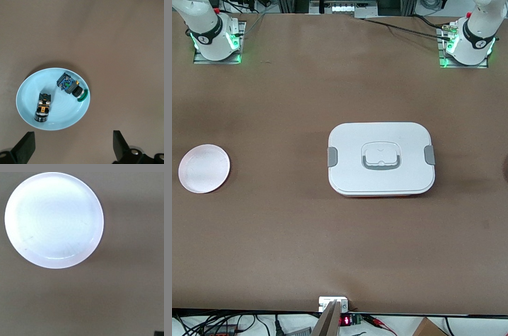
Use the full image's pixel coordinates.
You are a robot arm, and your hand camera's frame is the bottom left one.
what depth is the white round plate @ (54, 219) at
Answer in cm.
52.6 cm, roughly.
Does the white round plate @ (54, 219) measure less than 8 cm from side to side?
no
